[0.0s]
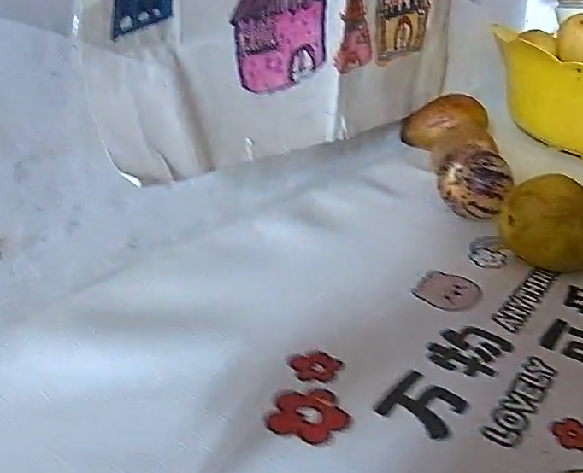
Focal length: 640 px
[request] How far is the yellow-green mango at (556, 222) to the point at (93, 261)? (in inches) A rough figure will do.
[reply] About 9 in, straight-line.
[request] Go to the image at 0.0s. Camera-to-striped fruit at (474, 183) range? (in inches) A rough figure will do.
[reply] The depth is 15 in.
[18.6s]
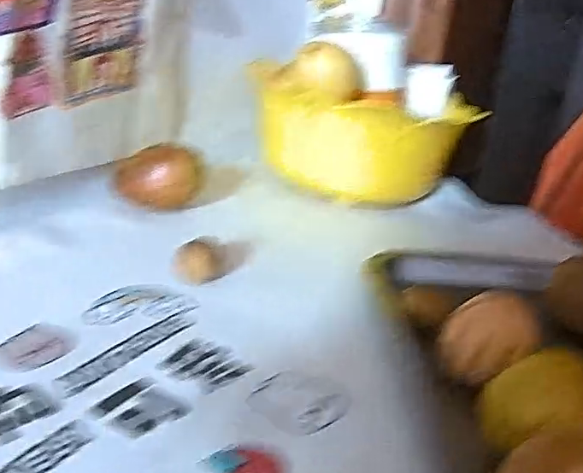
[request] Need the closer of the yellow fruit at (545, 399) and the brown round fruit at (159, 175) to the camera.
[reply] It's the yellow fruit.
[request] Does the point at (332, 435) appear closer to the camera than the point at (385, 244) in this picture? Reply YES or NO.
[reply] YES
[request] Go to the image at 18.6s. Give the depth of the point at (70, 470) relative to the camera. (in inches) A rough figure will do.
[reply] I'd estimate 9 in.
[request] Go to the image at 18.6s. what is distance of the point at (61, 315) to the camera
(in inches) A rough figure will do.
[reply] 13 in from the camera.
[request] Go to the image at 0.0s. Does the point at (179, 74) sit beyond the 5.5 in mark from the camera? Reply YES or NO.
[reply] YES
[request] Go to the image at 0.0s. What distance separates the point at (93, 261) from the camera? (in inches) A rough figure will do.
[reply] The camera is 12 in from the point at (93, 261).
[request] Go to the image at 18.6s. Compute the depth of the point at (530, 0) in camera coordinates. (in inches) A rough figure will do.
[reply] 30 in, roughly.
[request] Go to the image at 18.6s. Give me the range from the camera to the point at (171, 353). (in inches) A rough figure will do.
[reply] 12 in from the camera.
